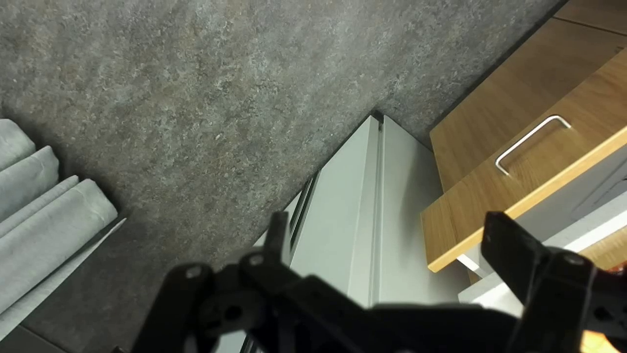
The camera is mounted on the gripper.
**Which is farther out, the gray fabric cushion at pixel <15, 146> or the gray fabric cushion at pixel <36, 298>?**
The gray fabric cushion at pixel <15, 146>.

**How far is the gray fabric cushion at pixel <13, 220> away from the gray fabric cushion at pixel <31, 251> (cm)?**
16.6 centimetres.

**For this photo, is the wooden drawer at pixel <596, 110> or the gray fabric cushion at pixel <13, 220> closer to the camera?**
The wooden drawer.

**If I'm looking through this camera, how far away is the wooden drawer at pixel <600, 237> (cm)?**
45.2 centimetres.

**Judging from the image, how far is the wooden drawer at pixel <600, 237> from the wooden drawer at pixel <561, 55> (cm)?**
55.7 centimetres.

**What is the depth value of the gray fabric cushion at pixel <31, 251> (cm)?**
136.8 centimetres.

